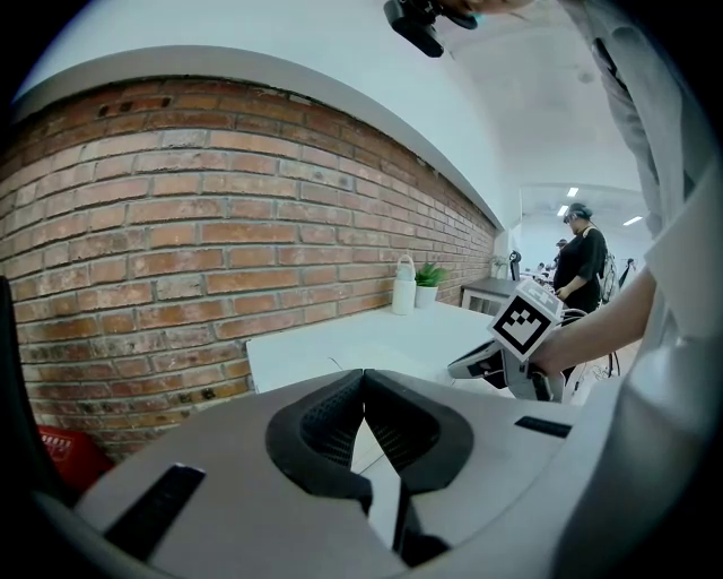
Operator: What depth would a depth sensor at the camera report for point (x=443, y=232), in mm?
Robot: Roughly 971mm
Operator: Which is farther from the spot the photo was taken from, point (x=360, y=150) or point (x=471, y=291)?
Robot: Point (x=471, y=291)
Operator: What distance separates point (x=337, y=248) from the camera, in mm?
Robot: Roughly 529mm
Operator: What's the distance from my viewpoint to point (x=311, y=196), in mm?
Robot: Roughly 444mm
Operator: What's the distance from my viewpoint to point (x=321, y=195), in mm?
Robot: Roughly 463mm
